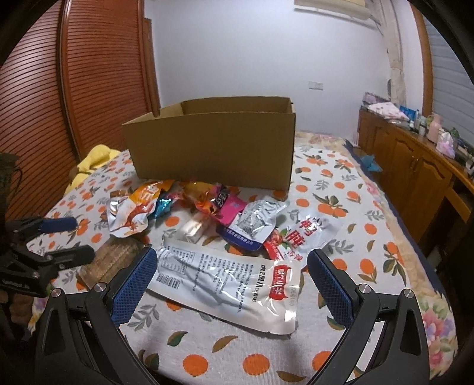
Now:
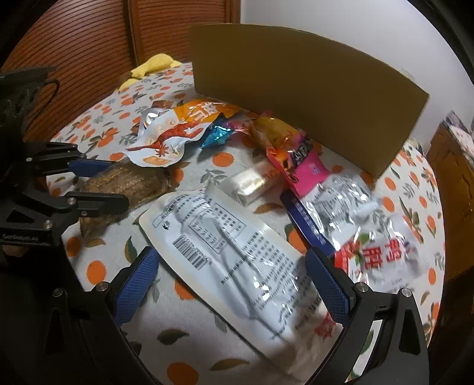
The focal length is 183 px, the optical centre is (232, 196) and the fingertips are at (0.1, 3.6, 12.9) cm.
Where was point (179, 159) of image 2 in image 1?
[145, 227]
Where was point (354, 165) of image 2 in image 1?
[266, 189]
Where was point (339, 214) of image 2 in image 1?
[256, 223]
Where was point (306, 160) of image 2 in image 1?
[227, 201]
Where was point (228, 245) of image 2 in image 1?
[187, 267]
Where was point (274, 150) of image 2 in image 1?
[201, 203]
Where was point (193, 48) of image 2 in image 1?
[128, 143]
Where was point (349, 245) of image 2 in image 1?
[274, 239]
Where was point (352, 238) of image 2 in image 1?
[274, 234]
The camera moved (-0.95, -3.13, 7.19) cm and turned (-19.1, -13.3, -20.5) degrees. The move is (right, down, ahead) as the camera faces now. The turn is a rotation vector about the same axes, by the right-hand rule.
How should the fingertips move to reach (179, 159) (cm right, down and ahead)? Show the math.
In image 1: (145, 227)
Lens distortion: too large to triangulate
Estimated depth ≈ 14.3 cm
Right of the camera ≈ -4.3 cm
Down from the camera ≈ -3.0 cm
Offset = (right, down, depth) - fingertips = (-4.3, -3.0, 14.3) - (0.1, 3.6, 12.9) = (-4.4, -6.6, 1.4) cm
Between the fingers? no
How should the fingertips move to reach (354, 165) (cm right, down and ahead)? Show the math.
In image 1: (266, 189)
Lens distortion: too large to triangulate
Estimated depth ≈ 17.4 cm
Right of the camera ≈ 14.0 cm
Down from the camera ≈ -3.6 cm
Offset = (right, down, depth) - fingertips = (14.0, -3.6, 17.4) - (0.1, 3.6, 12.9) = (13.9, -7.2, 4.5) cm
Between the fingers? no
